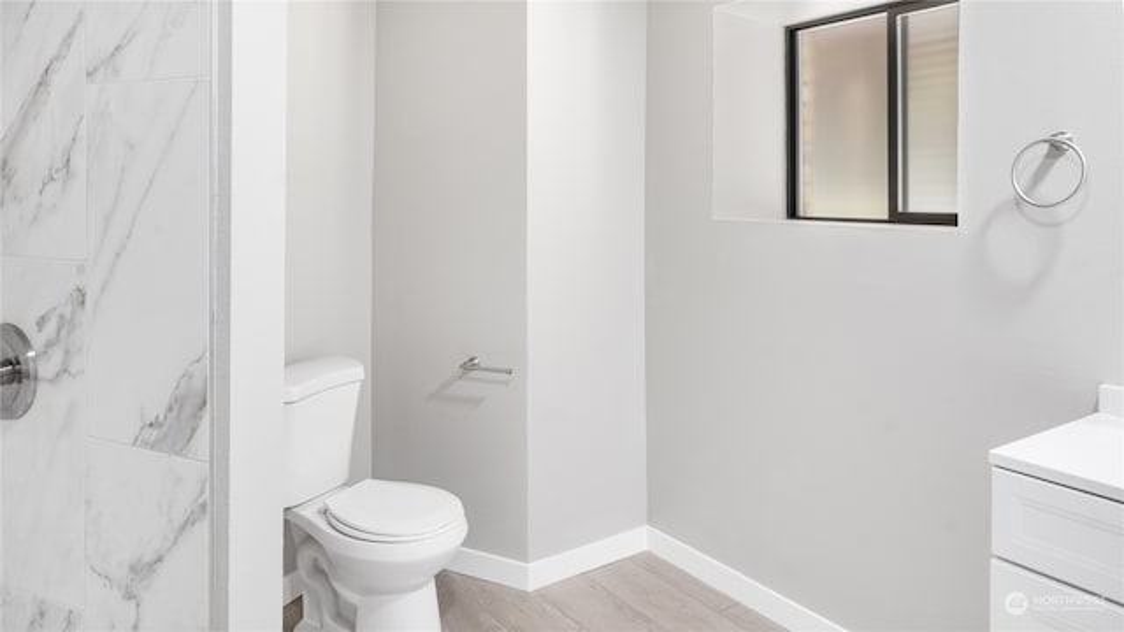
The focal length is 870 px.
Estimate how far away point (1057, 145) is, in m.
1.938
